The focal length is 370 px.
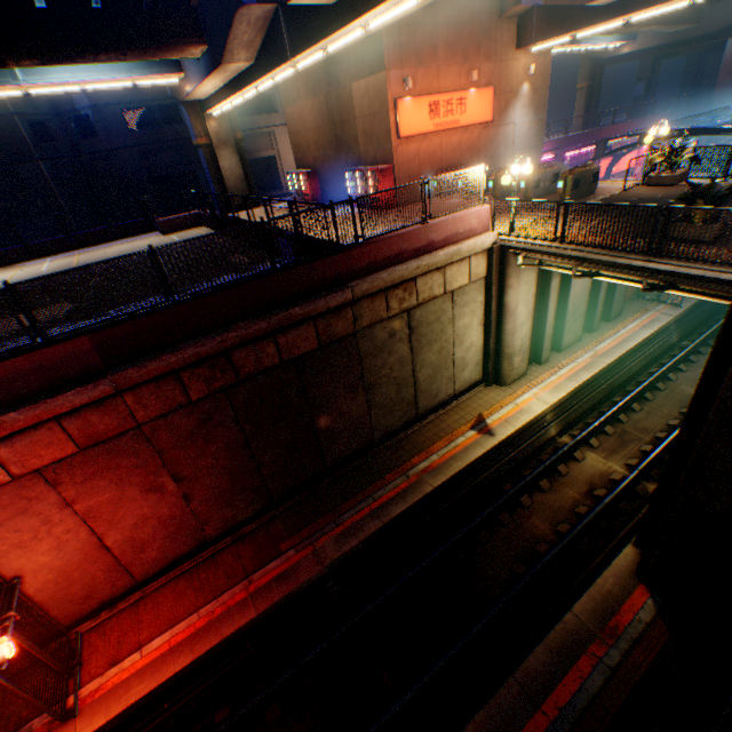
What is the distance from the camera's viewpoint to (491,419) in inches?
550

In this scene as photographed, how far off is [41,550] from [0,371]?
4432 millimetres

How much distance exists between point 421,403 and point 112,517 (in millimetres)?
10022

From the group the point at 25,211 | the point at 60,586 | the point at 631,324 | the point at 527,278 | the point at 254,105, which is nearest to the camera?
the point at 60,586

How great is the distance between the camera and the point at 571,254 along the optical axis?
10.6 meters

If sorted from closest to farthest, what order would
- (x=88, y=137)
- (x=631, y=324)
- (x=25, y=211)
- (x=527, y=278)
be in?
1. (x=527, y=278)
2. (x=631, y=324)
3. (x=25, y=211)
4. (x=88, y=137)

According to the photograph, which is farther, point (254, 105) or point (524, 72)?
point (254, 105)

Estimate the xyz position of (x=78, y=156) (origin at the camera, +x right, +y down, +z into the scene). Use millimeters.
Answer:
(-24917, -18180, 31703)

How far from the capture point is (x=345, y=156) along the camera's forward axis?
21688 mm

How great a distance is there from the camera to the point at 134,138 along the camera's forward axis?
31328 mm

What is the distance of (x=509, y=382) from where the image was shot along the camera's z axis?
15.5m

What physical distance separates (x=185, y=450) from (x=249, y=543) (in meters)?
3.73

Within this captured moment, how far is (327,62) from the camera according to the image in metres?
19.7

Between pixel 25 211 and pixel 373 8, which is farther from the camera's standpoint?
pixel 25 211

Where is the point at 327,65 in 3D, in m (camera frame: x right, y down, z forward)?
(-2.07, -16.23, 19.78)

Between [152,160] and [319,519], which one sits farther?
[152,160]

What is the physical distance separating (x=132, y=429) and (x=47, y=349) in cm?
237

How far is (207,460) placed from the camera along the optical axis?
32.4ft

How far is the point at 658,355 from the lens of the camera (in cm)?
1802

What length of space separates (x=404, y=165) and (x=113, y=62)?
13361 millimetres

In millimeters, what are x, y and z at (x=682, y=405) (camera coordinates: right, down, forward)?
(12792, 1596, 14805)

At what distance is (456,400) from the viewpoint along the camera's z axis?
1503 centimetres

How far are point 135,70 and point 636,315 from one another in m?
28.4
